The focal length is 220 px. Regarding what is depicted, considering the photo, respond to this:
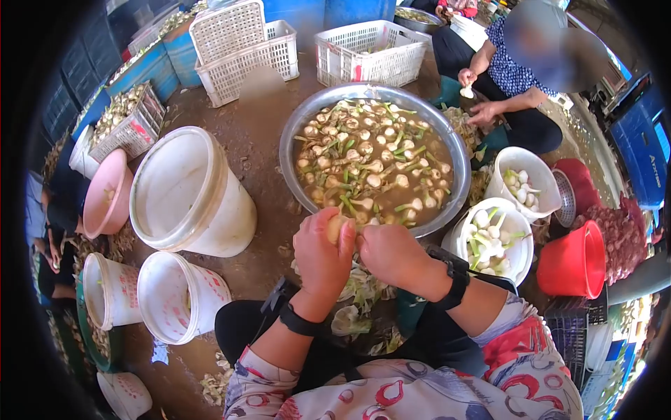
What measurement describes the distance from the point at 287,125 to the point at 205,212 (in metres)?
0.436

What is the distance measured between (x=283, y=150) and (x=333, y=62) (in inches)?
21.31

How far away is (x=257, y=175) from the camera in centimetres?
78.1

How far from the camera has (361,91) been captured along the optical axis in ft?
2.661

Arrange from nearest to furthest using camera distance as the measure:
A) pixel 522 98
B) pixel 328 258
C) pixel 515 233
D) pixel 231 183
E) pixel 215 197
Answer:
pixel 328 258, pixel 215 197, pixel 231 183, pixel 515 233, pixel 522 98

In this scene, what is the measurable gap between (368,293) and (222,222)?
0.481 m

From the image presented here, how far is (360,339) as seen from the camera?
0.616 meters

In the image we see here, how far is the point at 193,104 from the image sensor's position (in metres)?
0.939

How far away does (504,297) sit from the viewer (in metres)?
0.224

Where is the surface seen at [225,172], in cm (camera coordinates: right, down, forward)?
(-28.8, -9.0, 42.0)

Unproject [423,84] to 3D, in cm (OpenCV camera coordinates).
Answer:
(41.6, -76.3, 107.2)

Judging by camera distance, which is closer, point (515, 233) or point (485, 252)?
point (485, 252)

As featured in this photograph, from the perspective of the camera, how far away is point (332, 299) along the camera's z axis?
259 millimetres

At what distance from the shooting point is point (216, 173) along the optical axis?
0.378 metres

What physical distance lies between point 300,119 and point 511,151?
0.793m

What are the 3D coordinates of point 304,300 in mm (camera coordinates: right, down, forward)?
(-63, 112, 255)

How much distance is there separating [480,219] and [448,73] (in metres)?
0.715

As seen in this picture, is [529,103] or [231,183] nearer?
[231,183]

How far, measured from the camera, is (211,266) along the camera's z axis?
654 mm

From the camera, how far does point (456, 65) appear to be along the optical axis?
2.383ft

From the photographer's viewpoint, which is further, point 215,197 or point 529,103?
point 529,103

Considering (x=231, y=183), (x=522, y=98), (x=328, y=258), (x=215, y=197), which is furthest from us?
(x=522, y=98)

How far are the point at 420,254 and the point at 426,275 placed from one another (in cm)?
2.7
